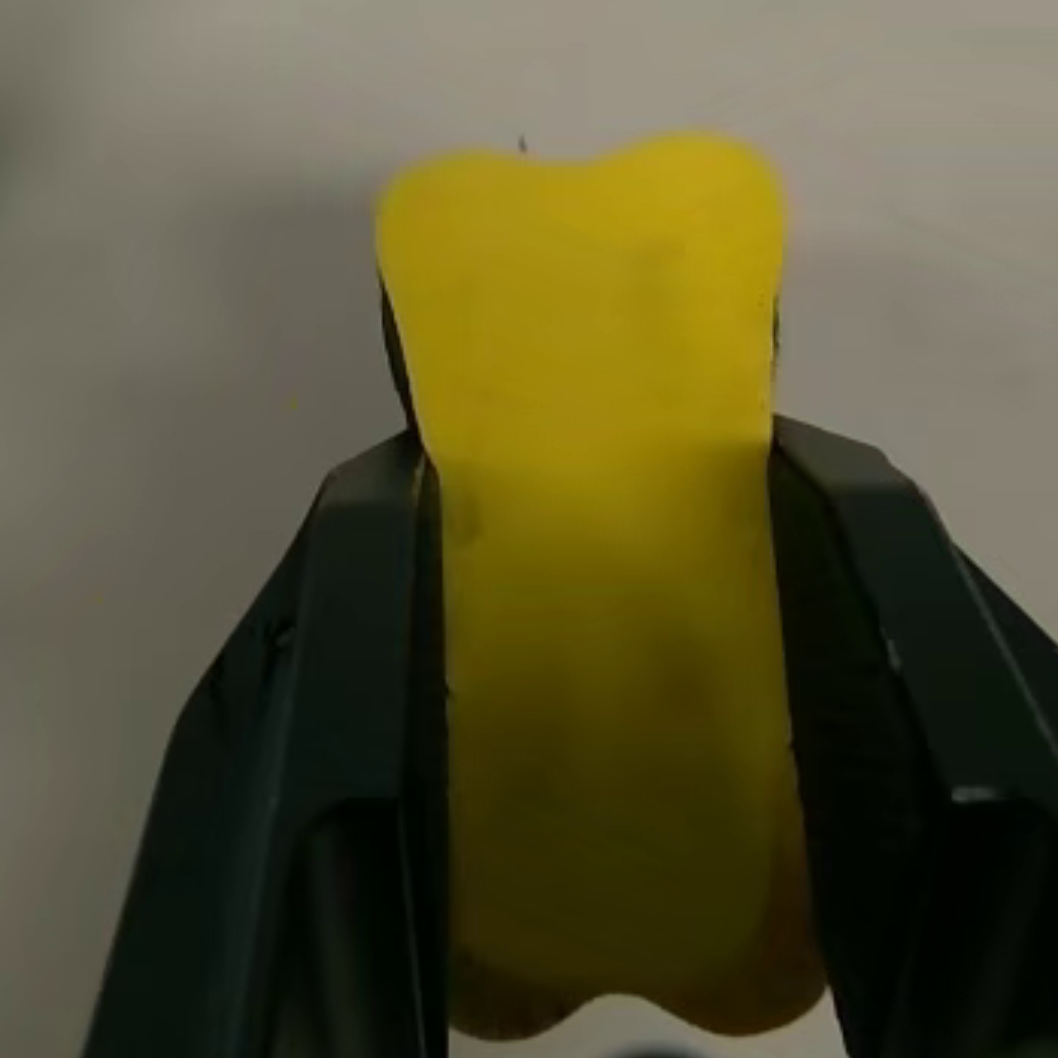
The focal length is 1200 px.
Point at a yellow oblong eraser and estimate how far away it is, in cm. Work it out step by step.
Pixel: (586, 544)
Edge pixels: (577, 163), (617, 993)
Size in the image = √((617 − 577)² + (993 − 163)²) = 831 px
Physical size ≈ 6.4 cm
Depth = focal length × physical size / size in the image = 1200 × 6.4 / 831 = 9.2 cm
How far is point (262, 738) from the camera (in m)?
0.066
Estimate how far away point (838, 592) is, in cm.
7.5
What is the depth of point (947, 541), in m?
0.074
